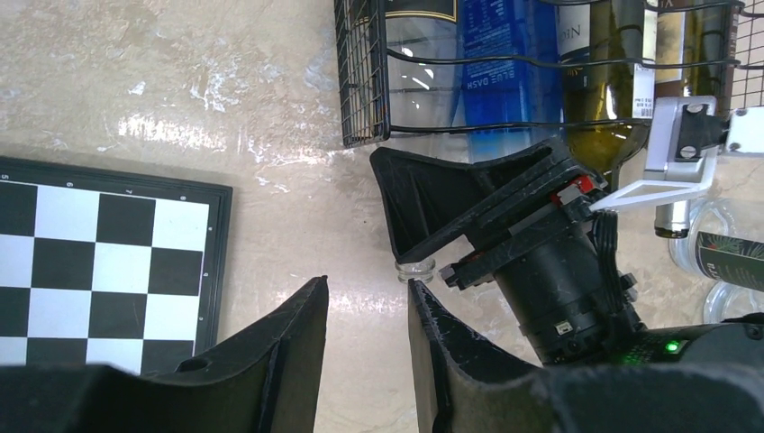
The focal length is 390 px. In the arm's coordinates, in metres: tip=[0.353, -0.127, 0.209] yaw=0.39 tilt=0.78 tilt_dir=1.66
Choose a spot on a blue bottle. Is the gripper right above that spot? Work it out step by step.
Blue bottle: at (507, 27)
Going straight down, the gripper lands at: (313, 225)
Error right in the picture ≈ 0.131 m
Error up in the picture ≈ 0.147 m
Picture right, in the arm's axes = (cos(yaw), sin(yaw)) = (cos(0.39), sin(0.39)) = (0.925, 0.380)
Picture up, in the arm's axes = (-sin(yaw), cos(yaw)) = (-0.380, 0.925)
Move = error right · picture right + error up · picture up = 0.131 · (0.925, 0.380) + 0.147 · (-0.380, 0.925) = (0.065, 0.186) m
Goal = tip + move = (0.353, -0.127) + (0.065, 0.186) = (0.418, 0.059) m
Length of the move = √(0.065² + 0.186²) = 0.197 m
Lined up (within 0.02 m)? 0.197 ≥ 0.02, so no
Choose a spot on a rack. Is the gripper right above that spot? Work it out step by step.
Rack: at (354, 38)
Going straight down, the gripper lands at: (313, 225)
Error right in the picture ≈ 0.021 m
Error up in the picture ≈ 0.133 m
Picture right, in the arm's axes = (cos(yaw), sin(yaw)) = (cos(0.39), sin(0.39)) = (0.925, 0.380)
Picture up, in the arm's axes = (-sin(yaw), cos(yaw)) = (-0.380, 0.925)
Move = error right · picture right + error up · picture up = 0.021 · (0.925, 0.380) + 0.133 · (-0.380, 0.925) = (-0.031, 0.131) m
Goal = tip + move = (0.353, -0.127) + (-0.031, 0.131) = (0.322, 0.004) m
Length of the move = √((-0.031)² + 0.131²) = 0.135 m
Lined up (within 0.02 m)? 0.135 ≥ 0.02, so no
